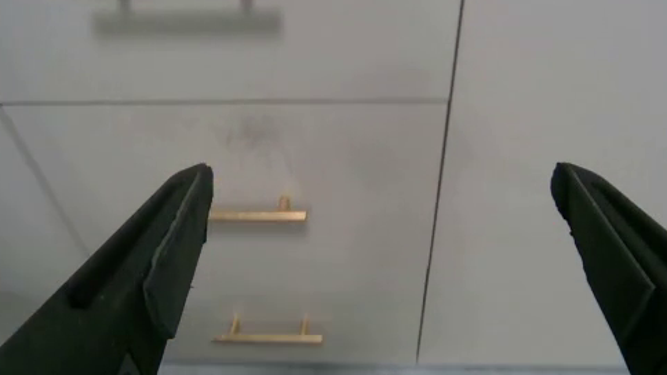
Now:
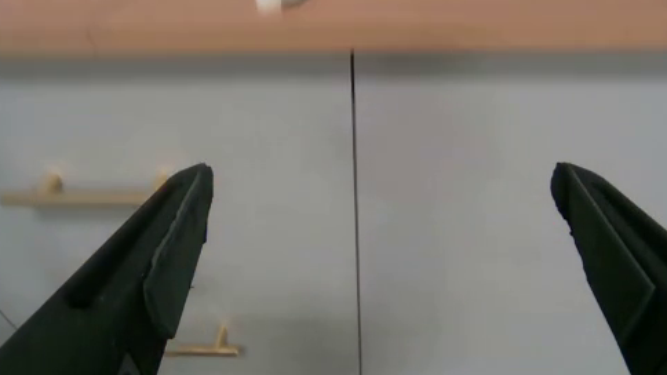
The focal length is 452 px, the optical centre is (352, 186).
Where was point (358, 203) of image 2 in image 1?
[464, 14]
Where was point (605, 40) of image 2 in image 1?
out of view
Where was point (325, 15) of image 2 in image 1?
out of view
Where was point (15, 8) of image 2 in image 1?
out of view
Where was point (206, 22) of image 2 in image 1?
out of view
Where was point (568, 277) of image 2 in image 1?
out of view
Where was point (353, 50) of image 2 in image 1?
out of view
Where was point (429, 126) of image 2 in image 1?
out of view
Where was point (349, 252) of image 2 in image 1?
[441, 91]
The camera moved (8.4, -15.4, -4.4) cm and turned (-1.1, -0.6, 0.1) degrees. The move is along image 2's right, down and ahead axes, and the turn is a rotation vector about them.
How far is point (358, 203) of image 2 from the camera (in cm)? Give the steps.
In image 1: (464, 14)
Lens distortion: small
With the camera's turn undone = (464, 14) rotated by (1.1, 0.6, -0.1) degrees = (470, 3)
Shift in y = 3 - 203 = -200 px
Pixels from centre = 3 - 186 = -183 px
Depth = (focal length * move down - pixels from centre * move ahead) / shift = (452 * (-15.4) - (-183) * (-4.4)) / (-200) = (-6960.8 - 805.2) / (-200) = -7766 / (-200) = 38.8 cm
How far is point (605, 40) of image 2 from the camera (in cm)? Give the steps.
In image 1: out of view, so can't triangulate
Depth: about 27.6 cm
